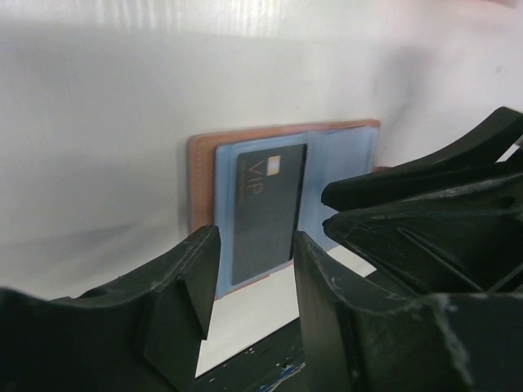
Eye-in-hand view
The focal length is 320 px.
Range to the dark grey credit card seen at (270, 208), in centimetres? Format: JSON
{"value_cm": 19.8}

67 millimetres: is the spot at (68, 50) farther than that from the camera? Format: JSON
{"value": true}

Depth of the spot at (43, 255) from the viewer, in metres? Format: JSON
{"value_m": 0.132}

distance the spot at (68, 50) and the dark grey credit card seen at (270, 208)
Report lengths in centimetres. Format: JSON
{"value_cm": 12.7}

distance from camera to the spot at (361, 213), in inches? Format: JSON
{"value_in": 6.6}

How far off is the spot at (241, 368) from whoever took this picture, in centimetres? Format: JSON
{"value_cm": 25.4}

